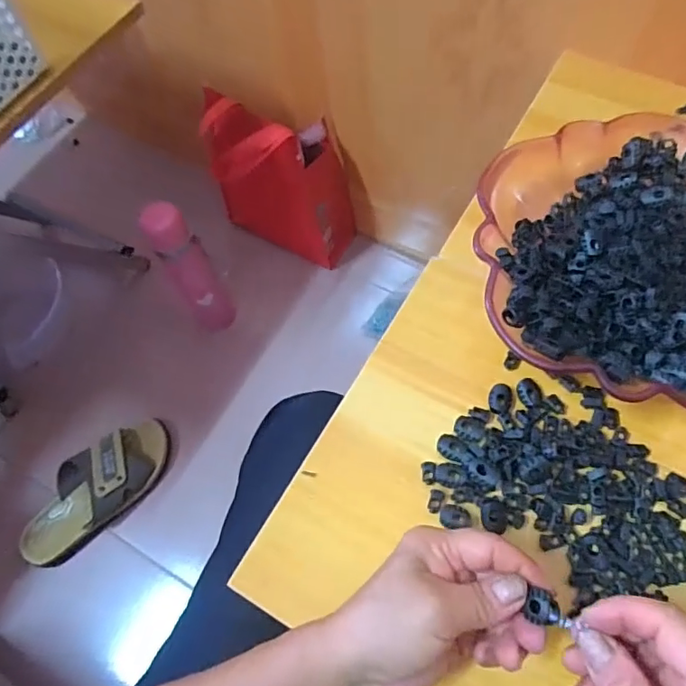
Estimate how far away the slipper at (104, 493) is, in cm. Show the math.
Edges: (18, 548), (169, 431)
Actual size across the view ≈ 30.3 cm
Size in pixels = √((169 - 18)² + (548 - 431)²) = 191 px
Focal length ≈ 540 px
Depth = focal length × actual size / size in pixels = 540 × 30.3 / 191 = 85.7 cm
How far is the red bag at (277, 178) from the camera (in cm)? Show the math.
Edges: (204, 88), (335, 267)
Actual size across the view ≈ 37.8 cm
Size in pixels = √((335 - 204)² + (267 - 88)²) = 222 px
Depth = focal length × actual size / size in pixels = 540 × 37.8 / 222 = 91.9 cm
